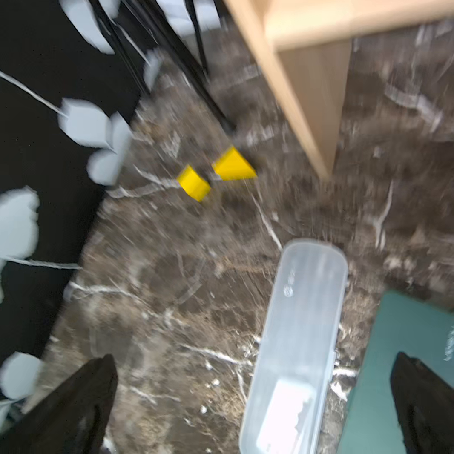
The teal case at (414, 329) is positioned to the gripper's right.
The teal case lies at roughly 25.3 cm from the camera.
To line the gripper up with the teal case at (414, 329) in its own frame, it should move 14.4 cm right and 11.6 cm down.
